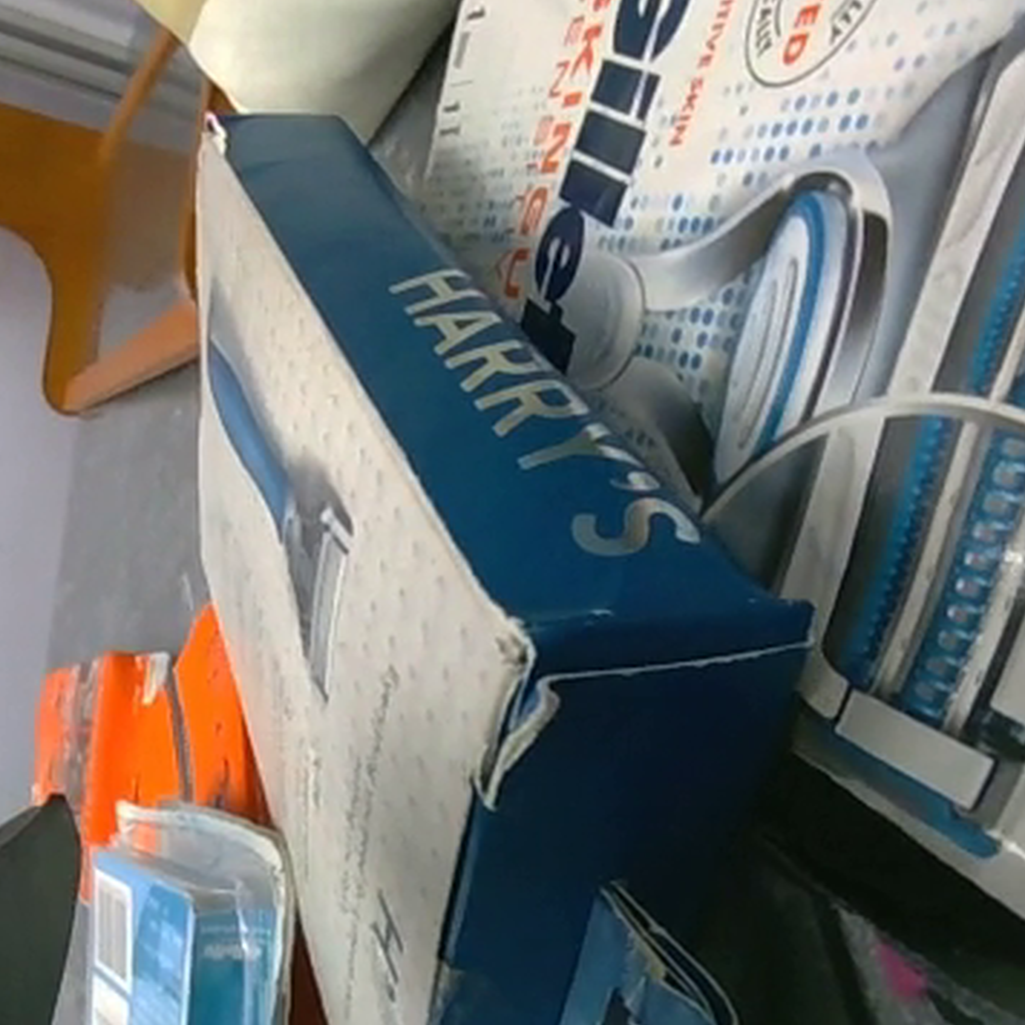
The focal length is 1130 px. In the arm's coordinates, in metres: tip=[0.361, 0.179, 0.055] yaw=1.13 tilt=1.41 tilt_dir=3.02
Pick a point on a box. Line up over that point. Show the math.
Box: pixel (513, 683)
Spot straight below the gripper: (383, 827)
Error right in the picture ≈ 0.052 m
Error up in the picture ≈ 0.002 m
Picture right, in the arm's axes = (cos(yaw), sin(yaw)) = (cos(1.13), sin(1.13)) = (0.427, 0.904)
Picture up, in the arm's axes = (-sin(yaw), cos(yaw)) = (-0.904, 0.427)
Move = error right × picture right + error up × picture up = 0.052 × (0.427, 0.904) + 0.002 × (-0.904, 0.427) = (0.020, 0.048) m
Target = tip + move = (0.361, 0.179) + (0.020, 0.048) = (0.381, 0.227) m
Distance to move = √(0.020² + 0.048²) = 0.052 m
Lined up already (within 0.02 m)? 0.052 ≥ 0.02, so no
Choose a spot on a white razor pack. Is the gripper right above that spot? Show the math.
White razor pack: pixel (937, 272)
Spot straight below the gripper: (383, 827)
Error right in the picture ≈ 0.076 m
Error up in the picture ≈ 0.043 m
Picture right, in the arm's axes = (cos(yaw), sin(yaw)) = (cos(1.13), sin(1.13)) = (0.427, 0.904)
Picture up, in the arm's axes = (-sin(yaw), cos(yaw)) = (-0.904, 0.427)
Move = error right × picture right + error up × picture up = 0.076 × (0.427, 0.904) + 0.043 × (-0.904, 0.427) = (-0.006, 0.087) m
Target = tip + move = (0.361, 0.179) + (-0.006, 0.087) = (0.355, 0.266) m
Distance to move = √((-0.006)² + 0.087²) = 0.087 m
Lined up (within 0.02 m)? 0.087 ≥ 0.02, so no
